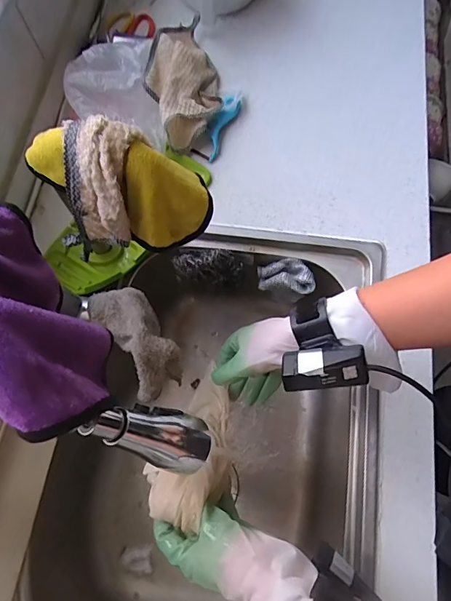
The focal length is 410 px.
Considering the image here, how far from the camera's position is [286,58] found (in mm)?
693

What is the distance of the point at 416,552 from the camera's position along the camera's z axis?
0.427m

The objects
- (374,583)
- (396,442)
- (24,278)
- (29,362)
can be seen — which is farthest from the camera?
(396,442)

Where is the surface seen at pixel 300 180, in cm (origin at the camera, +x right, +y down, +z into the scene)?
(11.1, -17.9, 60.5)

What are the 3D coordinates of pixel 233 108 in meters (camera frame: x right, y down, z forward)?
(0.012, -0.298, 0.630)

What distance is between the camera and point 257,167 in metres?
0.620

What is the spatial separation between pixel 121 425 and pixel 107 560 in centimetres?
45.9

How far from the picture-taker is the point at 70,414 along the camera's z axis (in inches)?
9.26

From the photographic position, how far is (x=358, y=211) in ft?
1.931

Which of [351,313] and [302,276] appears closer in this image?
[351,313]

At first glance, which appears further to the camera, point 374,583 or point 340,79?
point 340,79

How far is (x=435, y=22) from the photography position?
1.077 metres

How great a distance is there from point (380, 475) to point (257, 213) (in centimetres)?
37.4

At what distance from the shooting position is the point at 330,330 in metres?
0.365

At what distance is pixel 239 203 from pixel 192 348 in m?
0.272

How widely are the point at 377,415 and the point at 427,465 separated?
74 millimetres

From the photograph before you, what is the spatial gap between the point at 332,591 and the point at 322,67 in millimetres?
740

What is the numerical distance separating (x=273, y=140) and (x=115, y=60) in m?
0.261

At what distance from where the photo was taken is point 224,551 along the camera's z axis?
341 millimetres

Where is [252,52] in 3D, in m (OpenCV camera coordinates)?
(0.047, -0.424, 0.695)

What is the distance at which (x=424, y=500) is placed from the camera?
453 mm

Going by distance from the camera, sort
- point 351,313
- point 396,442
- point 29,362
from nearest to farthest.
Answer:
1. point 29,362
2. point 351,313
3. point 396,442

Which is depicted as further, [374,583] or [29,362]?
[374,583]
